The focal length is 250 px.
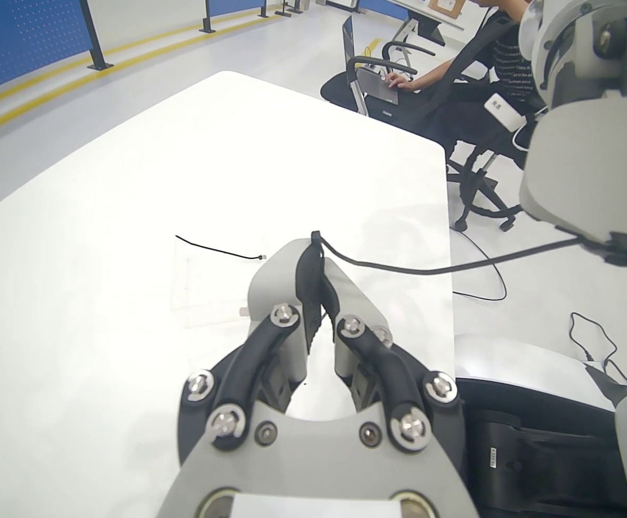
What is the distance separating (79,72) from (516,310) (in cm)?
308.1

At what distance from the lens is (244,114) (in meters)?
0.51

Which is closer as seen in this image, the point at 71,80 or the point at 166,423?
the point at 166,423

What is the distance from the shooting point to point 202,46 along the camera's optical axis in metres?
2.31

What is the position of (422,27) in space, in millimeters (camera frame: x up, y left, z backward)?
(1670, -782, -1676)

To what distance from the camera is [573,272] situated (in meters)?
1.36

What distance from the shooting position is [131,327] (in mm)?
238

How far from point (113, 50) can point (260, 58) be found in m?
1.24

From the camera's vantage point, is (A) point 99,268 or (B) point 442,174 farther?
(B) point 442,174

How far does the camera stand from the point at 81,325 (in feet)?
0.75

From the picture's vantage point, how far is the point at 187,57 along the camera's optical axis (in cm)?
211.0

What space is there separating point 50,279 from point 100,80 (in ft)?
7.51

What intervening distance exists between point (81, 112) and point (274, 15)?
3420mm

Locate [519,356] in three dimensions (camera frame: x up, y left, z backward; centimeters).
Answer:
(-24.5, -51.5, -59.2)

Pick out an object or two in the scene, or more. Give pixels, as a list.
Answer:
- spare black zip tie (214, 250)

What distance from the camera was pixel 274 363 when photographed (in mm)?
83

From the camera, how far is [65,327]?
0.736 feet

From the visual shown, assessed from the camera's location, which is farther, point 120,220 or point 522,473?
point 522,473
